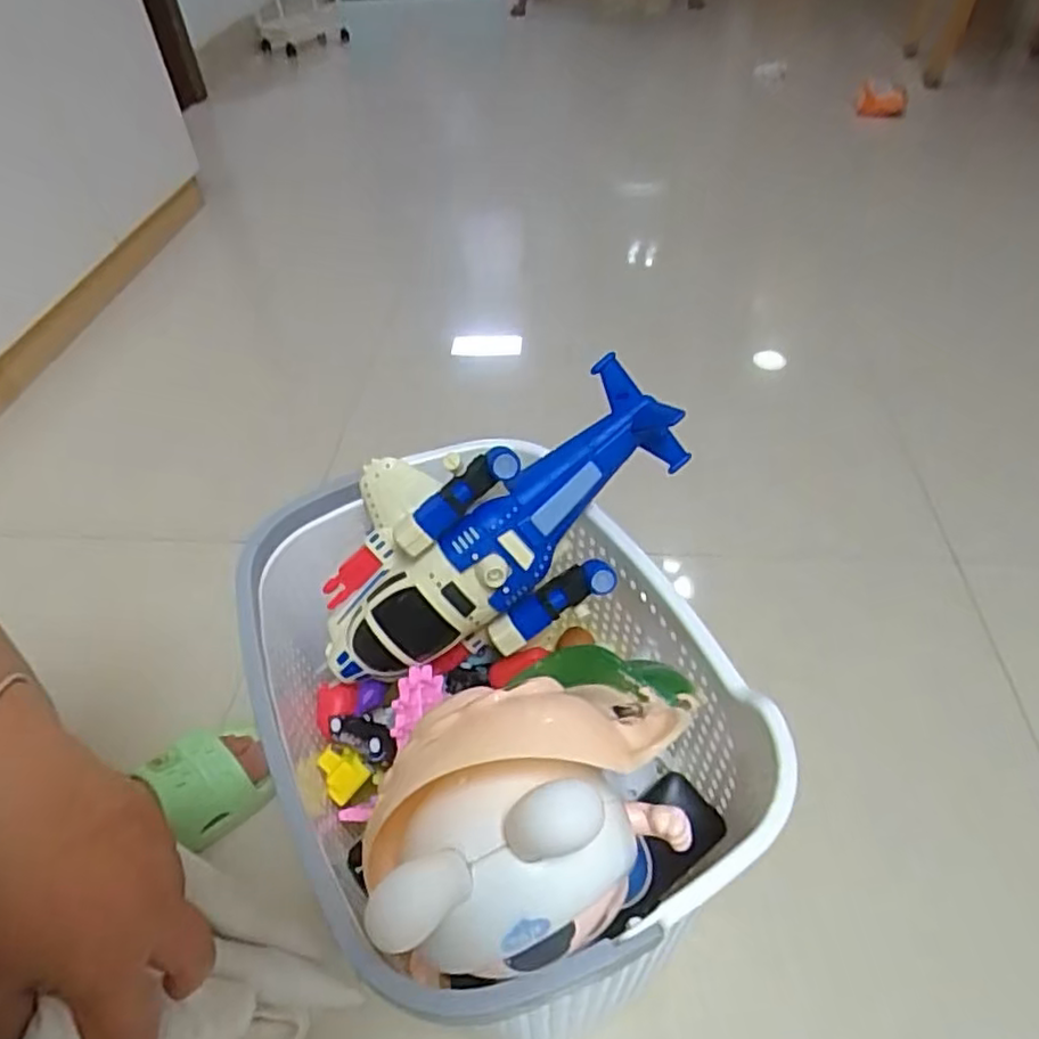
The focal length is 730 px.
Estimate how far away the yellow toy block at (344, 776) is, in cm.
47.1
